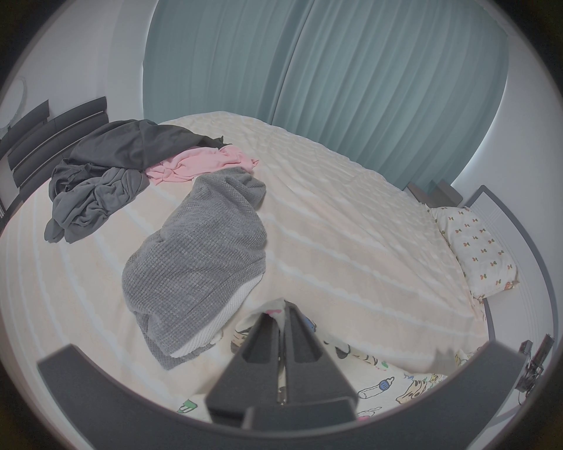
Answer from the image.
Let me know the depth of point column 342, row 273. About 25.9 centimetres
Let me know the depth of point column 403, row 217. About 53.9 centimetres
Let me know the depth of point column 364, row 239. About 33.4 centimetres
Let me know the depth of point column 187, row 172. About 30.2 centimetres
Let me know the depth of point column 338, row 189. About 49.0 centimetres
